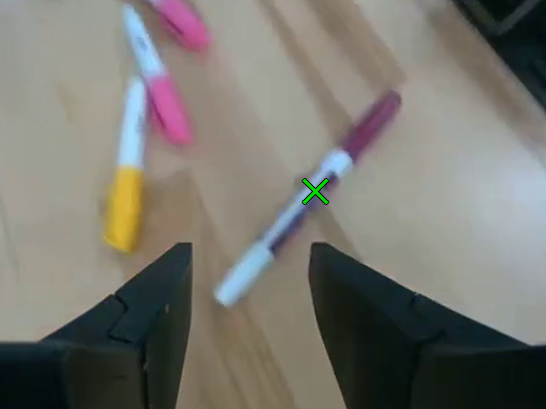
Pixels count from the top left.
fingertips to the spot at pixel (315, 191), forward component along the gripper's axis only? 79mm
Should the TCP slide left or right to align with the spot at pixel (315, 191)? Right
